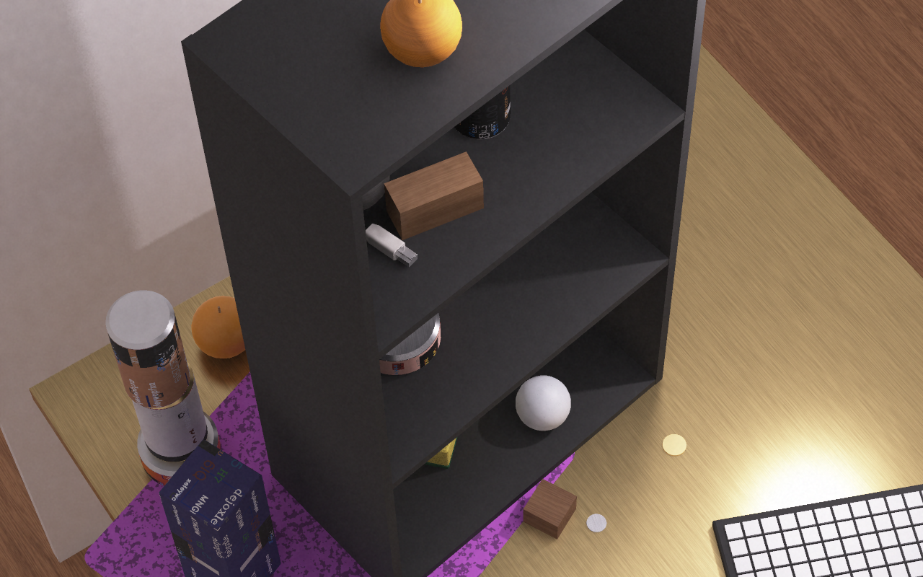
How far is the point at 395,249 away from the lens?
1.82m

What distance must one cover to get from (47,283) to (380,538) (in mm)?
717

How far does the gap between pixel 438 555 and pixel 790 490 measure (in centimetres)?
37.5

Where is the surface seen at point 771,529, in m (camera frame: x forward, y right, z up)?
(2.213, 0.318, -0.247)

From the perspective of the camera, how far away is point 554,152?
1.89 meters

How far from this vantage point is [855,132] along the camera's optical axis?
11.546 feet

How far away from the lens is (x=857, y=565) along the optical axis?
7.184 ft

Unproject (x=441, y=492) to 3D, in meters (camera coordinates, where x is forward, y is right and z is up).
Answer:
(2.250, -0.021, -0.213)

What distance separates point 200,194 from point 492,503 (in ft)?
2.13

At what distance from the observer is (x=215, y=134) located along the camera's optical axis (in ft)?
5.69

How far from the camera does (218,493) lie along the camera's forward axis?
2043 mm

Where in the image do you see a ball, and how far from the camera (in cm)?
[543,402], 224.2 cm

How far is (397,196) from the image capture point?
5.973 feet

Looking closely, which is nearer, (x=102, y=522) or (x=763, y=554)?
(x=763, y=554)

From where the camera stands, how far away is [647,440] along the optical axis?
2.29 metres

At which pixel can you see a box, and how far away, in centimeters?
(220, 517), 203.0 centimeters

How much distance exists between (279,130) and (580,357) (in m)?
0.79

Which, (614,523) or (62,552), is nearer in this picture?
(614,523)

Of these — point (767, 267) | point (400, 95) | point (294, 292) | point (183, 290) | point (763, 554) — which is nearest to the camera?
point (400, 95)
